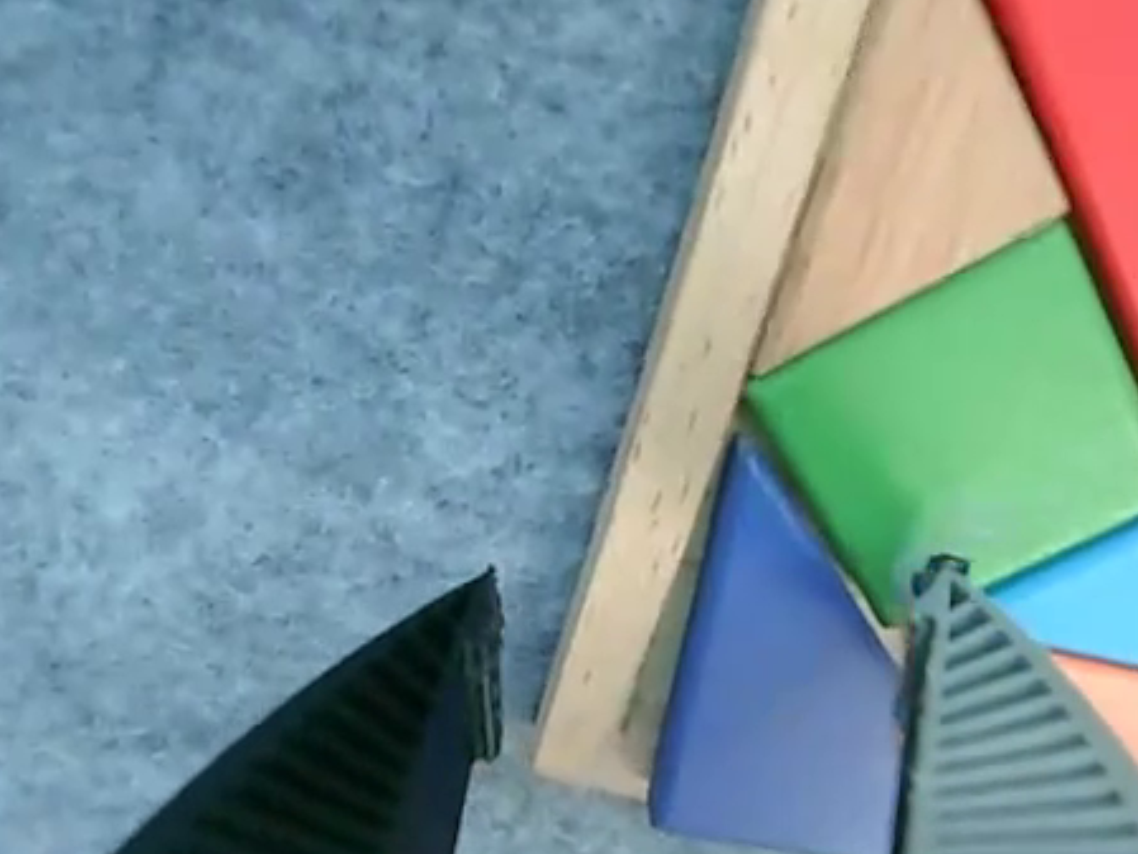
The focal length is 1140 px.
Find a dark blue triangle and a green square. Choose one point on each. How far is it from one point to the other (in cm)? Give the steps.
Dark blue triangle: pixel (776, 756), depth ~ 13.8 cm
Green square: pixel (974, 427), depth ~ 11.9 cm
Difference across the image ~ 4.3 cm
Depth difference = 13.8 - 11.9 = 1.9 cm
Straight-line distance = sqrt(difference across the image**2 + depth difference**2) = sqrt(4.3**2 + 1.9**2) = 4.7 cm
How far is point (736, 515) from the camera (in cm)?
12.6
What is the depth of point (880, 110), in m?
0.11
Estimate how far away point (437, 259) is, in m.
0.12
